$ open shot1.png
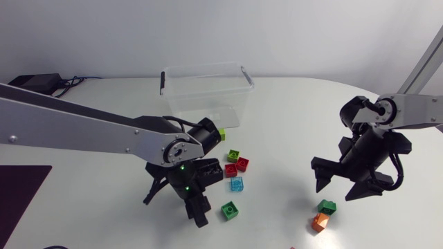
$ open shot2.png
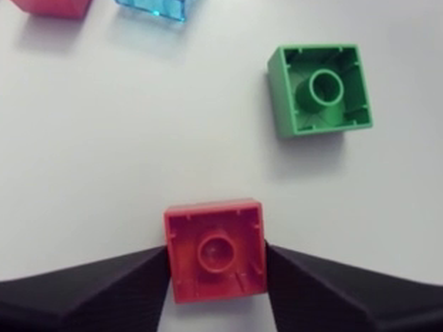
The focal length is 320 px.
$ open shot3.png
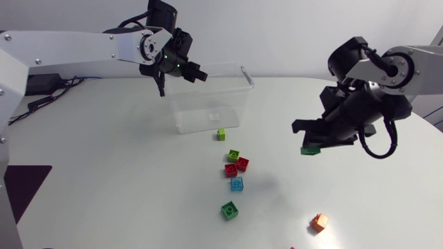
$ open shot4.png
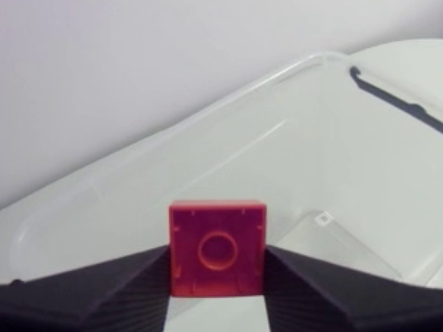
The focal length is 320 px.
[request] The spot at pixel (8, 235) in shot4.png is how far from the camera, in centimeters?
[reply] 40.2 cm.
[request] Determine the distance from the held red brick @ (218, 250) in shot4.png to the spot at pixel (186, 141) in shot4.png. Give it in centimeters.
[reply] 12.2 cm.
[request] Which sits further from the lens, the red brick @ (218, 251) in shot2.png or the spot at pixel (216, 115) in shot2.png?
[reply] The spot at pixel (216, 115) in shot2.png.
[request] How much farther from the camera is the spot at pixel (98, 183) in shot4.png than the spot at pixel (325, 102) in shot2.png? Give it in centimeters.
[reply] 7.8 cm.
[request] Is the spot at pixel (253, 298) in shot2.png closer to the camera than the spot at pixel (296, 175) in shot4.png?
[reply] Yes.
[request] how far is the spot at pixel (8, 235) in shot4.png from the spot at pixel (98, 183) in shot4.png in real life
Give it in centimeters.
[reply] 34.2 cm.
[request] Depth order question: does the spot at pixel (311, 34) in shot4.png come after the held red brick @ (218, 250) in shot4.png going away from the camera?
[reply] Yes.
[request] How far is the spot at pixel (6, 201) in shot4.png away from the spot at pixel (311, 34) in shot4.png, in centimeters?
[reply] 60.4 cm.
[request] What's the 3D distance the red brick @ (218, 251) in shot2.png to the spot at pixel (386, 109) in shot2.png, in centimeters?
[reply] 9.8 cm.
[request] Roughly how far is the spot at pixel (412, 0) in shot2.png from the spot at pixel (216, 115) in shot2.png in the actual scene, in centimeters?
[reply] 12.6 cm.
